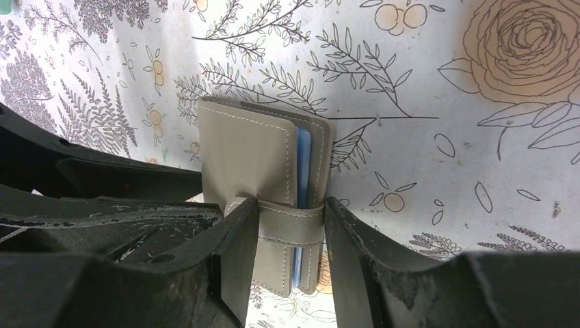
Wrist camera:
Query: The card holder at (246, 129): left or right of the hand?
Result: left
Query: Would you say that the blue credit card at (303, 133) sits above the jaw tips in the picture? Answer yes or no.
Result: Yes.
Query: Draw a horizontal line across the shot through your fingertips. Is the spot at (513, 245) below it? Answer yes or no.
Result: Yes.
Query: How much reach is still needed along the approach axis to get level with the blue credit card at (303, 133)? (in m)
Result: 0.013
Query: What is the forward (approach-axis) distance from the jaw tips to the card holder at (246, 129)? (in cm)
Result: 2.3
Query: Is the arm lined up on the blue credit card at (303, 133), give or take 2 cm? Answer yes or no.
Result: No.
